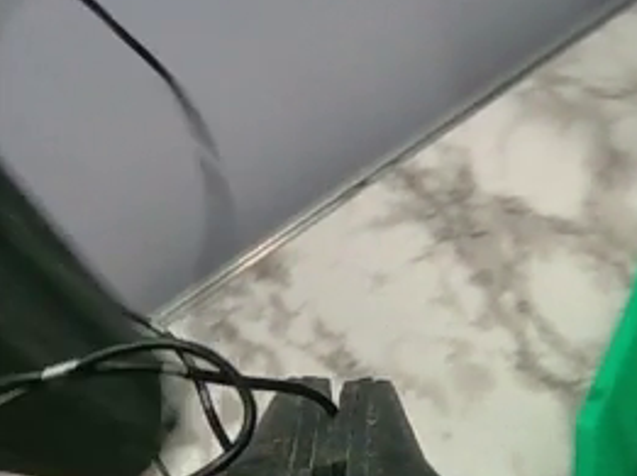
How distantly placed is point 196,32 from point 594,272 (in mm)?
309

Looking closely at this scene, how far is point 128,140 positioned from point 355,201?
0.164m

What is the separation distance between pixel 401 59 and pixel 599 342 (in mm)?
307

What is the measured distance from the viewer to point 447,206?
2.154 ft

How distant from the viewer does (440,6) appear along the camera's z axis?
2.430 feet

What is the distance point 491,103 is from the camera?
28.36 inches

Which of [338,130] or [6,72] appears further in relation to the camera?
[338,130]

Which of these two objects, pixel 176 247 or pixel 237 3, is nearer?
pixel 237 3

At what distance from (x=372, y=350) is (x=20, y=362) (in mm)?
481

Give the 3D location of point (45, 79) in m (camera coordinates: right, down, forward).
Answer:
(-0.174, -0.101, 0.628)

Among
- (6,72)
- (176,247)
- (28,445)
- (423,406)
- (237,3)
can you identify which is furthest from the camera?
(176,247)

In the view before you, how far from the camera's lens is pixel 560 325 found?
21.55 inches

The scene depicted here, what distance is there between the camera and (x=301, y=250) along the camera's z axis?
2.228 ft

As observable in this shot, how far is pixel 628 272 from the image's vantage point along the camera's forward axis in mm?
557

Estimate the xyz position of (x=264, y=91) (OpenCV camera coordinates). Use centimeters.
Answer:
(-3.8, -10.5, 70.3)

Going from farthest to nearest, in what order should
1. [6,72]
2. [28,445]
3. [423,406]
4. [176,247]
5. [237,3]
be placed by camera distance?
[176,247] > [237,3] > [6,72] > [423,406] > [28,445]

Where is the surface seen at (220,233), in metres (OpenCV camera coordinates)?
(-0.073, -0.003, 0.739)

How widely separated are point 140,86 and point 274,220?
0.156 meters

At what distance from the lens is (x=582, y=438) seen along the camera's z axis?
405 millimetres

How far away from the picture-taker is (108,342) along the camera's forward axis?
0.123m

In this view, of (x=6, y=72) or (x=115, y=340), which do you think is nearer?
(x=115, y=340)

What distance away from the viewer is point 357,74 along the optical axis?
734mm

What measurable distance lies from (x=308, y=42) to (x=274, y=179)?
10.7 centimetres
